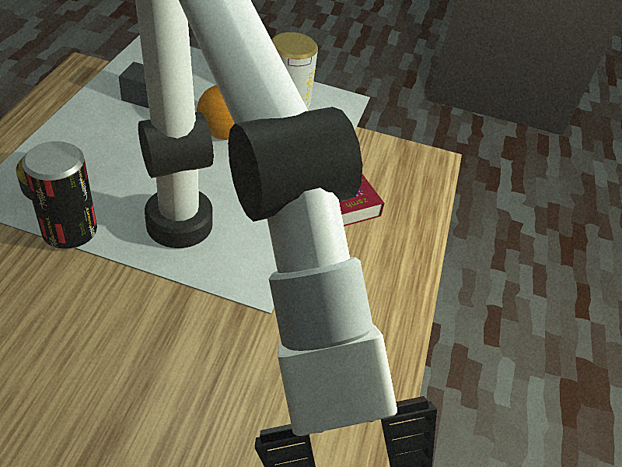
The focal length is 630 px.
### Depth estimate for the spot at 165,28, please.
62.2 centimeters

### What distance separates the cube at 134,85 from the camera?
96.3 centimeters

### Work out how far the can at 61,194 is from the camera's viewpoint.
70.8 centimeters

